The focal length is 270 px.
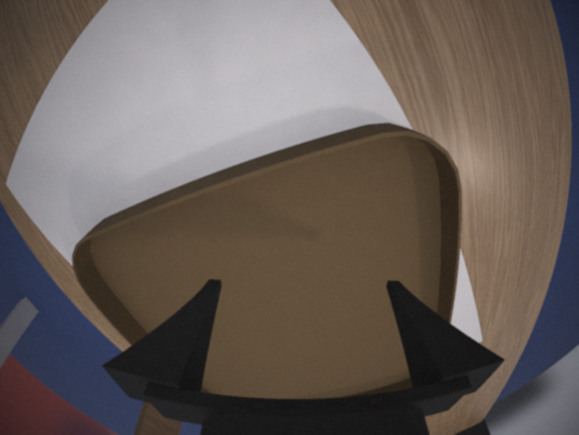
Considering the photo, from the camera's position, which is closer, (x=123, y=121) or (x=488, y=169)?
(x=123, y=121)

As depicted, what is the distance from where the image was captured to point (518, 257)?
0.19 m

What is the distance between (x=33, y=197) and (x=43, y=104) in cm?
8.1

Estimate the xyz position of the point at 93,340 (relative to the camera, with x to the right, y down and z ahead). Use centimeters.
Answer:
(-139.9, 87.6, 142.1)

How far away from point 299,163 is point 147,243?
0.384 ft

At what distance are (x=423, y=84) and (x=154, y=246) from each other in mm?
202

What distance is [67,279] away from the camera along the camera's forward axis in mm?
195

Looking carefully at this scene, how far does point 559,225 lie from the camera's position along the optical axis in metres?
0.18

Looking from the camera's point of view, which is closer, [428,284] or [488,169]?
[488,169]

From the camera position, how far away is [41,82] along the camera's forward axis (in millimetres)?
114

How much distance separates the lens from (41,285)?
1.19 metres

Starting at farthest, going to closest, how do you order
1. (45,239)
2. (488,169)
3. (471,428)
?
(471,428)
(45,239)
(488,169)

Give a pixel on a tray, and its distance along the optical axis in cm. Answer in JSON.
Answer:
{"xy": [290, 261], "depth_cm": 17.7}

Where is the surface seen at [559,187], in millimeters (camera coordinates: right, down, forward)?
(253, -28, 159)

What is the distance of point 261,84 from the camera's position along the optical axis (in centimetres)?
12.8

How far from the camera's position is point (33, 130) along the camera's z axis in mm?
127

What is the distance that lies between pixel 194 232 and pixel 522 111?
0.25 meters

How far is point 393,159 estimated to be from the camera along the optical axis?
0.14 m
